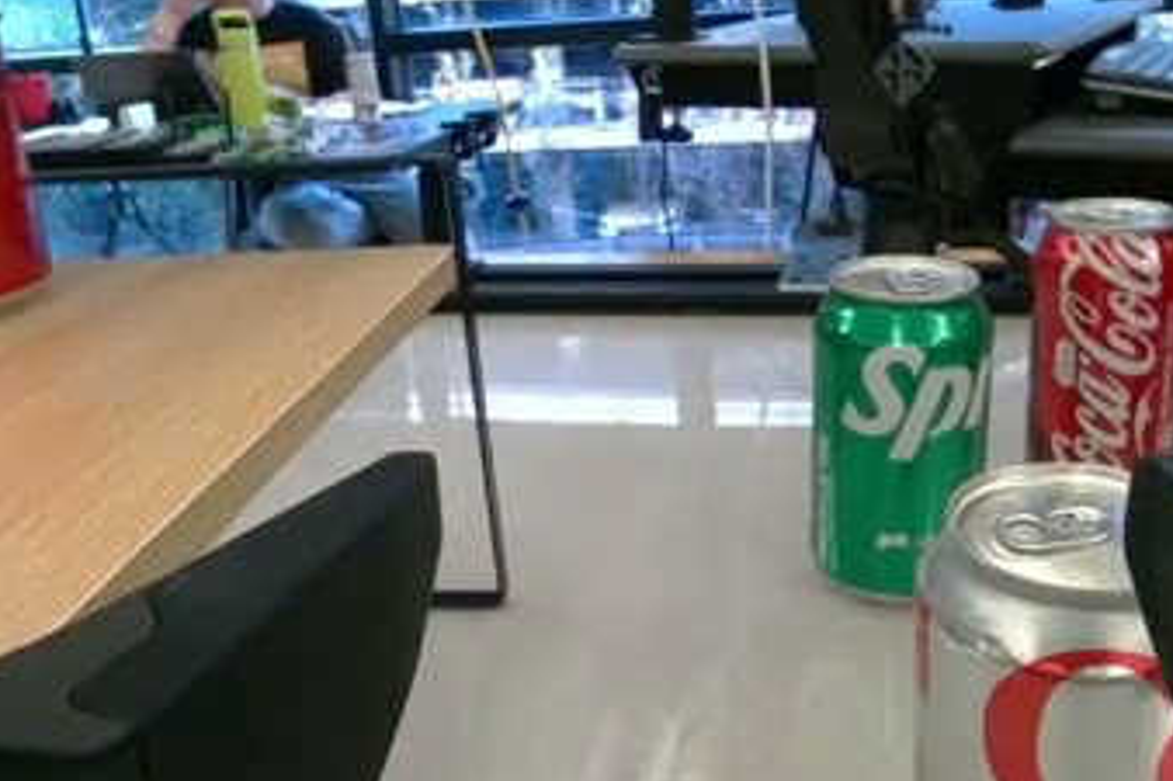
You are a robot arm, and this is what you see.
To slide the green can near (900,334) away from the red-sided can near (1108,324), which way should I push it, left or right, from the camera's view? Answer: left
Suppose a calibration error shifted a marker from the green can near (900,334) to the red-sided can near (1108,324). In which direction is the shift, left or right? Answer: right
